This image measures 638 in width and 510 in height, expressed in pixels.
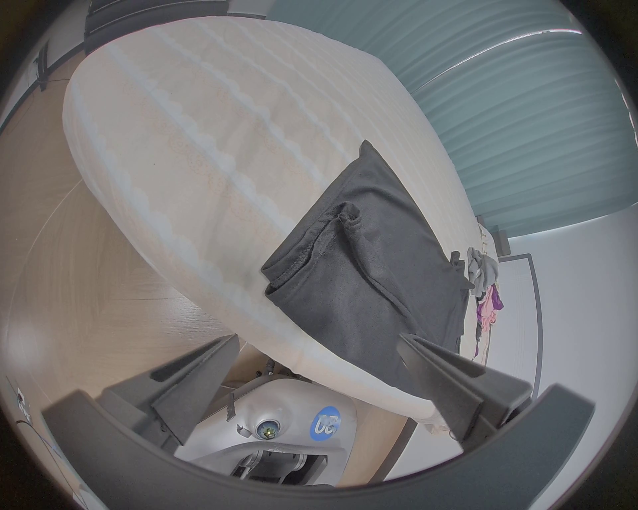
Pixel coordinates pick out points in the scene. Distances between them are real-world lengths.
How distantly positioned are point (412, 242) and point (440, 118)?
1.521 m

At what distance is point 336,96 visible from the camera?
0.251 metres

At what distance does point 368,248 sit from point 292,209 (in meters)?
0.099

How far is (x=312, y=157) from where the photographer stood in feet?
0.626

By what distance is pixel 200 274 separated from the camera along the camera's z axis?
11.9cm

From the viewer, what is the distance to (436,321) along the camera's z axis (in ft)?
0.999

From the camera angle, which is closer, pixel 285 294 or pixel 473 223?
pixel 285 294

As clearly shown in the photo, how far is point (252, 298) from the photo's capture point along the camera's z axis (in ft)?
0.443

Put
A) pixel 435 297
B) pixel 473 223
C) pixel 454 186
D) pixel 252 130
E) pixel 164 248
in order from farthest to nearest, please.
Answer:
pixel 473 223 > pixel 454 186 > pixel 435 297 > pixel 252 130 > pixel 164 248

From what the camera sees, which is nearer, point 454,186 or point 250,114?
point 250,114

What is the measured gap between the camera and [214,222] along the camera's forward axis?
0.405 ft

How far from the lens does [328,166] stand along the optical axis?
20.3cm

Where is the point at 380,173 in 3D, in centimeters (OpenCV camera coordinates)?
(10.1, -13.2, 25.5)

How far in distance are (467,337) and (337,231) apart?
2.415 ft

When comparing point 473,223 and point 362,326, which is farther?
point 473,223

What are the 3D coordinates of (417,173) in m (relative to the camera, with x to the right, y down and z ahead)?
(0.258, -0.212, 0.389)

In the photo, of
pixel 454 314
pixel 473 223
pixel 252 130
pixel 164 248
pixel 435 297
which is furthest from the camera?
pixel 473 223

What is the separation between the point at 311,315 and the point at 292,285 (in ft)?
0.112

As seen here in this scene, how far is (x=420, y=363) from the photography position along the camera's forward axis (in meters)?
0.066

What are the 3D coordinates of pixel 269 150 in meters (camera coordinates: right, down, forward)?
(-0.051, -0.109, 0.159)

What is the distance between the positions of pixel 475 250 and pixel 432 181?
43.7cm

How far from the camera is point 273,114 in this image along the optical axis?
6.55 inches

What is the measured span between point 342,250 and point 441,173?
0.722 metres
